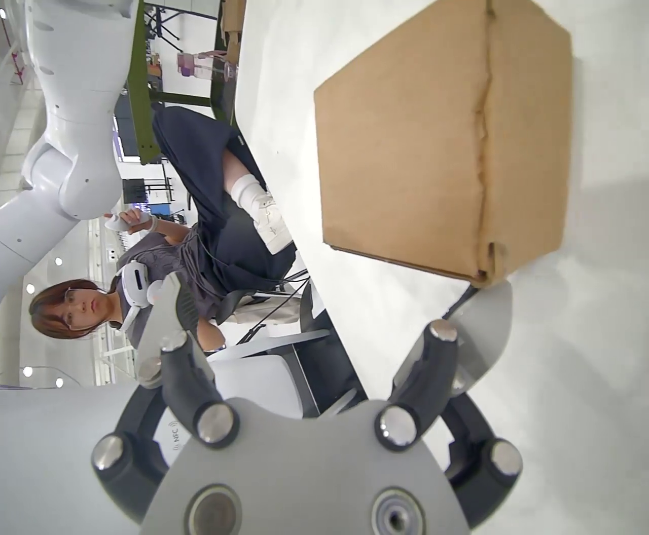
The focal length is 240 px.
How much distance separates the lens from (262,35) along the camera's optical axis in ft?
0.996

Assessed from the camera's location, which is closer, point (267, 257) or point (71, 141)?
point (71, 141)

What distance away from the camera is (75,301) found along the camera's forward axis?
73.3 cm

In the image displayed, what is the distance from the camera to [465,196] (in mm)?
67

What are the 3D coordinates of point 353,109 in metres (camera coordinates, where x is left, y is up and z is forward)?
(-0.015, 0.061, 0.097)

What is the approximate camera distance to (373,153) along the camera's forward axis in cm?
9.2

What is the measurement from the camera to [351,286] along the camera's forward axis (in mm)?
258

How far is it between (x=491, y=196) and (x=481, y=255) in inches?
0.66

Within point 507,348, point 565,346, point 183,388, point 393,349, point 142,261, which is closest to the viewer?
point 183,388

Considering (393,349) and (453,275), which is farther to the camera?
(393,349)

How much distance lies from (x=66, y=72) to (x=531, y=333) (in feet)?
1.567

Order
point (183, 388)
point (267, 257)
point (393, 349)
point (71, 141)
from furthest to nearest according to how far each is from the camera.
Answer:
point (267, 257) → point (71, 141) → point (393, 349) → point (183, 388)

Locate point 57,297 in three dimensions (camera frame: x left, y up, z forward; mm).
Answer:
(828, -133, 711)

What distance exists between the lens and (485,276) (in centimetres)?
7.0

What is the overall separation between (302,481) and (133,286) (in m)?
0.939

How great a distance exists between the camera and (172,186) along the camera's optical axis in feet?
16.430

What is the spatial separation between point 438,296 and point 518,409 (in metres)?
0.083

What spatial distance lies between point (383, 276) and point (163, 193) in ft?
19.694

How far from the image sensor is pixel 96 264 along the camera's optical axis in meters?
4.303

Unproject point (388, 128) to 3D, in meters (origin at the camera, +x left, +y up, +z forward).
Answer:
(-0.026, 0.046, 0.084)

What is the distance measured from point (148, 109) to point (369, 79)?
890 millimetres

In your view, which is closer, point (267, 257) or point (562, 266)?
point (562, 266)

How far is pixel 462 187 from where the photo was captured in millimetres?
67
